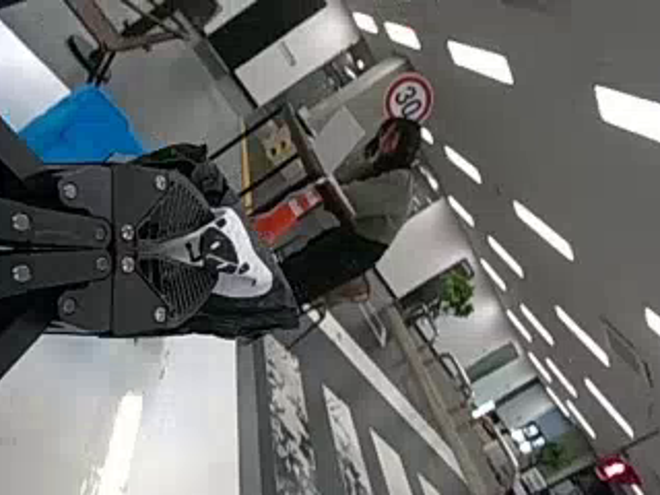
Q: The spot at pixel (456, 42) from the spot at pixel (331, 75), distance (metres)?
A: 3.078 metres
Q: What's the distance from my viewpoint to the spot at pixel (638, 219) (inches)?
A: 129.3 inches
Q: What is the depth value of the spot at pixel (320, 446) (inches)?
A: 106.5 inches
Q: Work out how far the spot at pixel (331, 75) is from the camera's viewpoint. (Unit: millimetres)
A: 7100 millimetres
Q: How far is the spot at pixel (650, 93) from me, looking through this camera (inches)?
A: 96.5 inches
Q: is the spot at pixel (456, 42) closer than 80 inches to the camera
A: no
